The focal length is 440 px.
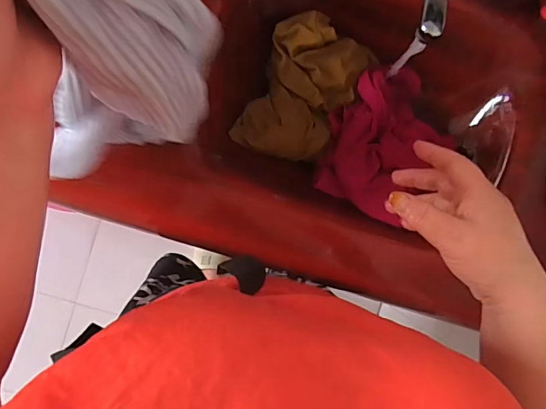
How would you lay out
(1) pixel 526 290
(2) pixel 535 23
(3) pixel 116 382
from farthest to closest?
(2) pixel 535 23 → (1) pixel 526 290 → (3) pixel 116 382

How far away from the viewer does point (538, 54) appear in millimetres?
604

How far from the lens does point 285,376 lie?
220 mm

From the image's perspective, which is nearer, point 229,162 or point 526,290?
point 526,290

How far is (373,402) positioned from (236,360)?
7.4 centimetres

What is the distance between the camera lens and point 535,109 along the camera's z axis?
24.64 inches

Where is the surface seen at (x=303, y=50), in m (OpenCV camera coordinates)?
(0.043, -0.215, 0.630)

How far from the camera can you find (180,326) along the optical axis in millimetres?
225

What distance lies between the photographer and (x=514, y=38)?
0.611 metres

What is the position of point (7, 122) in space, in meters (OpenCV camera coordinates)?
(-0.112, -0.034, 0.190)

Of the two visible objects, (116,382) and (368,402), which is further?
(368,402)

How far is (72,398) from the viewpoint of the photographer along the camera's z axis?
19.0cm

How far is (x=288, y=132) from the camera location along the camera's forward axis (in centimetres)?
61.6

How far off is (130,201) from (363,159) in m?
0.360

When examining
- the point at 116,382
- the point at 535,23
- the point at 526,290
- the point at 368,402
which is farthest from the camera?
the point at 535,23

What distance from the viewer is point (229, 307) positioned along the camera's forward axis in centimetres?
25.2

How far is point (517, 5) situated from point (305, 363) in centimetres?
59.1

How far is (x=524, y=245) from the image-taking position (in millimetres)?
329

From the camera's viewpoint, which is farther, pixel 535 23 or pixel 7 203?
pixel 535 23

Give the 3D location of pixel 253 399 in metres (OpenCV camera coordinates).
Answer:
(-0.009, 0.092, 0.204)

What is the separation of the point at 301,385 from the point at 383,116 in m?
0.485

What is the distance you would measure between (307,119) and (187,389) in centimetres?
48.7

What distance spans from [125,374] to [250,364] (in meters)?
0.058
